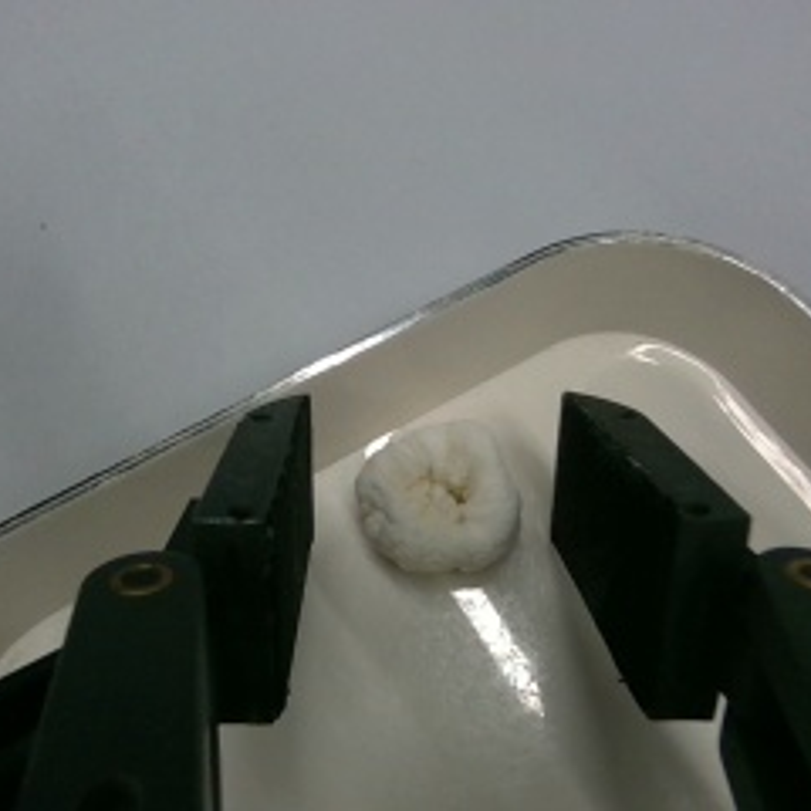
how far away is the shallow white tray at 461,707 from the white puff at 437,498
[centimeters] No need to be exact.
around 3 centimeters
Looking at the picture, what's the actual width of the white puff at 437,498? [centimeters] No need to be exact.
around 2 centimeters
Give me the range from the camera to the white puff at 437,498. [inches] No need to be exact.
around 4 inches
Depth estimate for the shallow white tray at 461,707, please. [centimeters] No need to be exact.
around 10 centimeters
